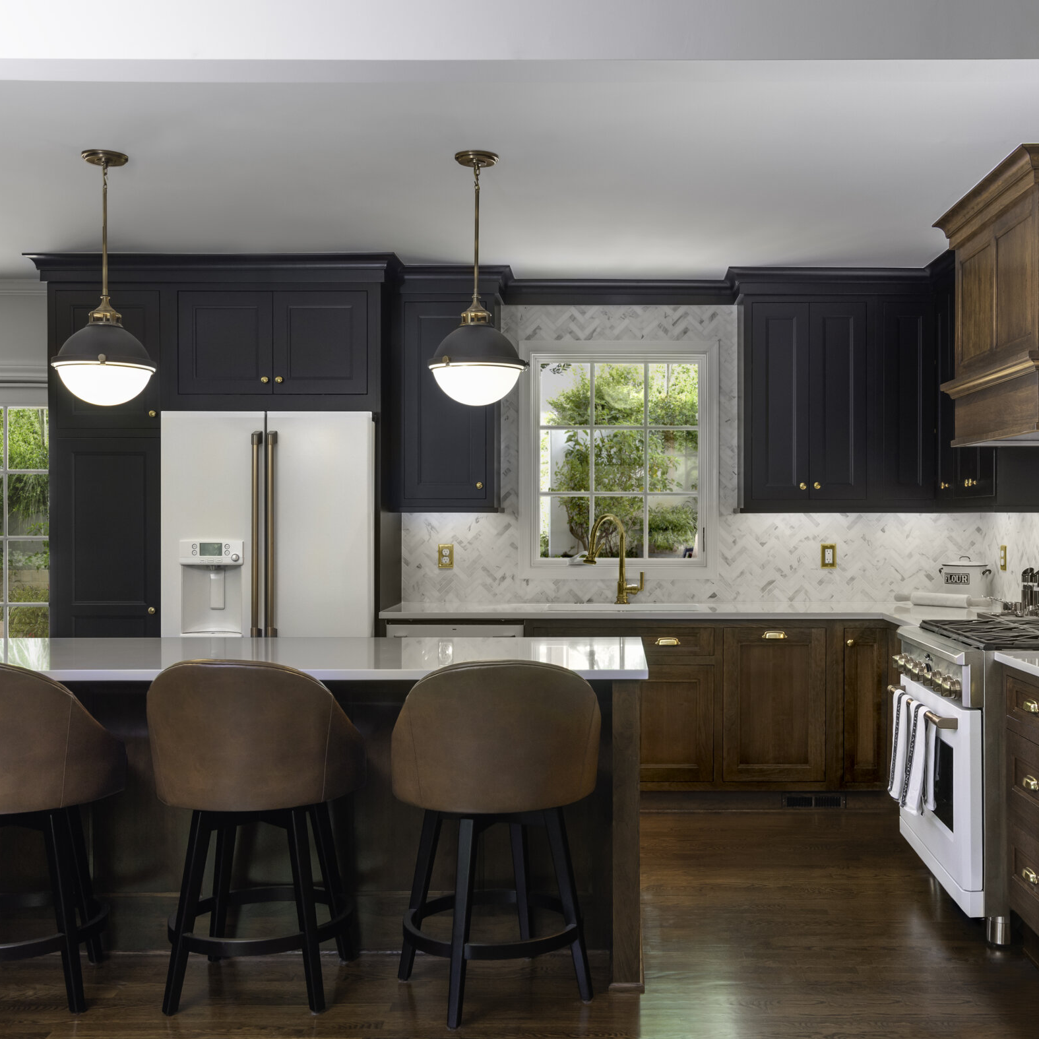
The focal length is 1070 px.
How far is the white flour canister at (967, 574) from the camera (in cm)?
504.3
